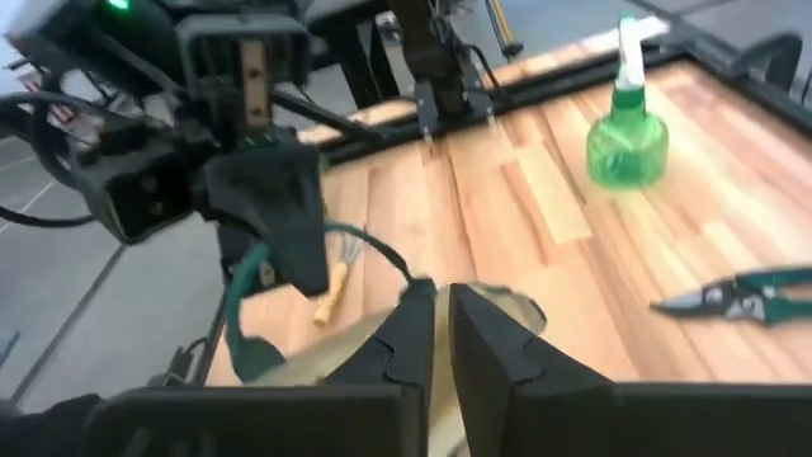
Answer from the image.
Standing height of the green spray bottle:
15.7cm
